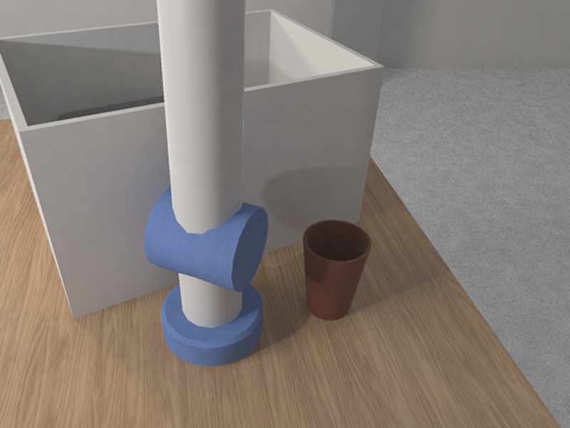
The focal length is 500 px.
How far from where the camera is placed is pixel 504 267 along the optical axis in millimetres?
1709

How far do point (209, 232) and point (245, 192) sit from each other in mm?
150

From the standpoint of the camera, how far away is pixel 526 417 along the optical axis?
1.525ft

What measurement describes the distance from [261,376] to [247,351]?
0.094 feet

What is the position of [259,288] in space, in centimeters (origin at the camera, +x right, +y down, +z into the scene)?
(-2.9, 8.7, 58.4)

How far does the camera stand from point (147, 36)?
667 millimetres

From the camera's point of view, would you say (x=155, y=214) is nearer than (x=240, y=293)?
Yes

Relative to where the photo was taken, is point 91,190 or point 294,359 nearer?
point 91,190

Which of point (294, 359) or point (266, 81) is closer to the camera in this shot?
point (294, 359)

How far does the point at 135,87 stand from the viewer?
696 mm

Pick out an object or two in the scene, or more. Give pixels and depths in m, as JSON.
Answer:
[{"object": "cup", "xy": [330, 275], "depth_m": 0.500}]

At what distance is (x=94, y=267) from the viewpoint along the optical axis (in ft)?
1.684

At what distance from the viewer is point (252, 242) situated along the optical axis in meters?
0.448

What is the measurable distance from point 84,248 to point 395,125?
2.251m

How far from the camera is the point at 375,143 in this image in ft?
7.867

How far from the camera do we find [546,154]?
2384mm

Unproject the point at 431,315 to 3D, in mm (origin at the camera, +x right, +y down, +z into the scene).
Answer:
(164, 114, 562)

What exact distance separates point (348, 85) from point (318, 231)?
0.166 m
